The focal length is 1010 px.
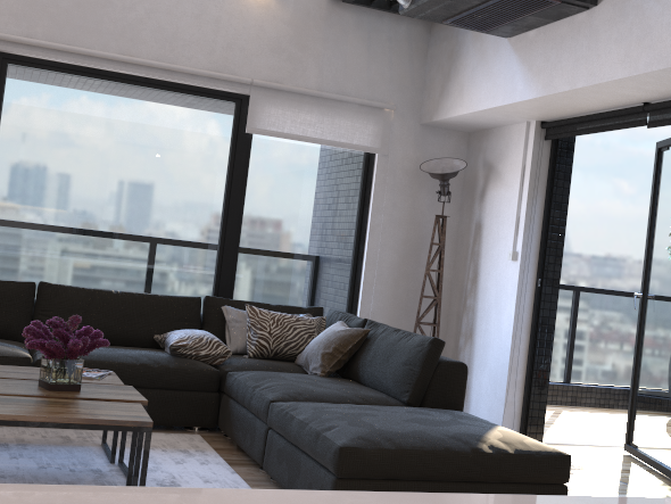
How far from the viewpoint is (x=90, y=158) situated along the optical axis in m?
6.60

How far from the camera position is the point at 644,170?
1700 inches

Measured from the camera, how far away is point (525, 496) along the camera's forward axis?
142 cm

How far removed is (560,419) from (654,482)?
229 cm

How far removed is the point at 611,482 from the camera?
17.3 ft

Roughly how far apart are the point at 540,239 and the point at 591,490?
1.90 m

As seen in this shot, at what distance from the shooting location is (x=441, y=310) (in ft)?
24.0

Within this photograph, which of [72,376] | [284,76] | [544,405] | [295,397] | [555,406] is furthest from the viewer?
[555,406]

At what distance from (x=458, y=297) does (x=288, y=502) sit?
601 cm

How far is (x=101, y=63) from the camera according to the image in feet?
21.3

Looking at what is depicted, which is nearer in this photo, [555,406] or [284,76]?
[284,76]

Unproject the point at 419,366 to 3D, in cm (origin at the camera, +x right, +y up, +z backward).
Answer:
(41, -56, -490)

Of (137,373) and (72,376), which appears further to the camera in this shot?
(137,373)

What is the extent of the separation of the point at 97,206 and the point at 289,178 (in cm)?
129

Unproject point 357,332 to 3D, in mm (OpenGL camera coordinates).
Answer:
(125, -446, -5594)

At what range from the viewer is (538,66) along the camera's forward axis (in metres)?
5.62

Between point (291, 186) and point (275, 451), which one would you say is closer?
point (275, 451)

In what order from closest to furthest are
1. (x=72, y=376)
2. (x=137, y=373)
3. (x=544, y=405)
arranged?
(x=72, y=376) < (x=137, y=373) < (x=544, y=405)

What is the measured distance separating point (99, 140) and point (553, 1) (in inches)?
122

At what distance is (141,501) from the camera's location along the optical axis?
1.19 meters

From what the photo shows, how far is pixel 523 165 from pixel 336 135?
135 cm

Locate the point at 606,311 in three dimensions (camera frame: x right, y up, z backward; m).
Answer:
(2.47, -0.54, -9.04)

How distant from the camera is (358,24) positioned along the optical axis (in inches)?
277
